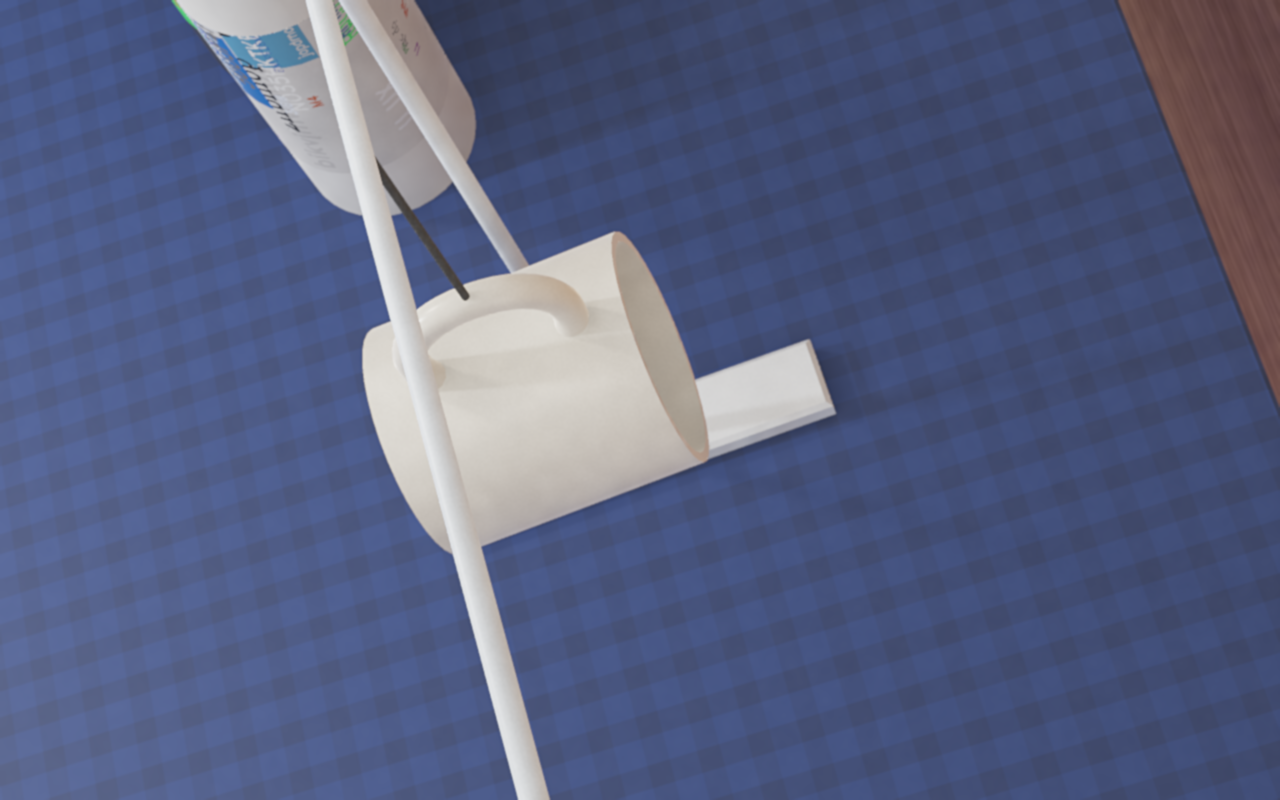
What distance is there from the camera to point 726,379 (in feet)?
3.06

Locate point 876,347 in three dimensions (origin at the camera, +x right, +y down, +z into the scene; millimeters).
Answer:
(92, -21, 936)

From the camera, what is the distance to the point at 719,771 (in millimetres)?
887

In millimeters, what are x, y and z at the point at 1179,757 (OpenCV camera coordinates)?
(192, 127, 852)

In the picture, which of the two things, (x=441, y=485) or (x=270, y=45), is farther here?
(x=270, y=45)

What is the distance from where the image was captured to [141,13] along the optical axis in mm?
1073

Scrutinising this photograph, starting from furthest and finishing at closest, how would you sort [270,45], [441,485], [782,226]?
1. [782,226]
2. [270,45]
3. [441,485]

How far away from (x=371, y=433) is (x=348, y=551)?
0.165 ft

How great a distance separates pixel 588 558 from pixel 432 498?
0.810ft

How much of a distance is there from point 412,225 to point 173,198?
1.491 ft

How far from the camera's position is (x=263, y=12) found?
2.813ft

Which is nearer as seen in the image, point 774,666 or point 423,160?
point 774,666

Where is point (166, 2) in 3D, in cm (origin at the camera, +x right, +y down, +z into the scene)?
(-21.2, -17.8, 107.3)

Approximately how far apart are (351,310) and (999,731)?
1.052 feet

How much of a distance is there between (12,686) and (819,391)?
345 millimetres

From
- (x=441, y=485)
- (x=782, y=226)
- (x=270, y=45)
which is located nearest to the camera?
(x=441, y=485)

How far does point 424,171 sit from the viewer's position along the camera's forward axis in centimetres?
98.6

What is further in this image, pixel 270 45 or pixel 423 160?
pixel 423 160

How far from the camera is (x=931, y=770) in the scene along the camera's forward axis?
87.0 cm

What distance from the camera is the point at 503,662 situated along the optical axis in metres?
0.50

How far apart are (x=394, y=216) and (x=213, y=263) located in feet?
0.27

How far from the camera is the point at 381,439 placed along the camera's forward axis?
2.247 ft

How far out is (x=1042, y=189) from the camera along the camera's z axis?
3.103ft
